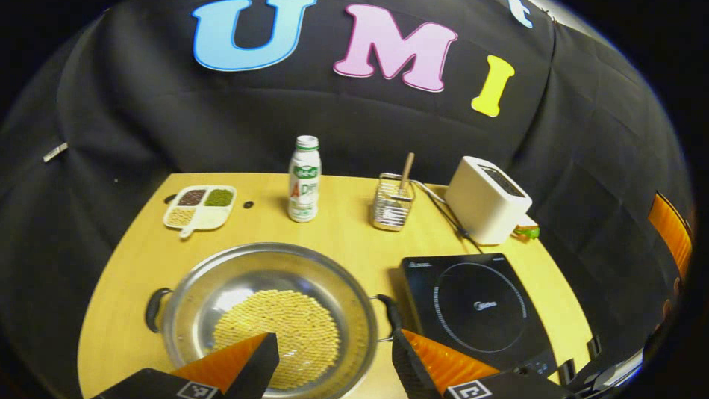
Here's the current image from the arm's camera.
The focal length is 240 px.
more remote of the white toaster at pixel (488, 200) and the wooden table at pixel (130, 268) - the white toaster
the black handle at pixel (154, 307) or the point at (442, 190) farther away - the point at (442, 190)
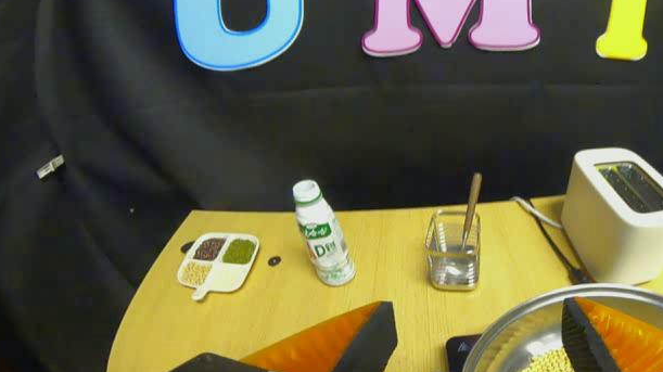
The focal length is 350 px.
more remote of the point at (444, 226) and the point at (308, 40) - the point at (308, 40)
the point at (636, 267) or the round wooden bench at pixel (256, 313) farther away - the round wooden bench at pixel (256, 313)
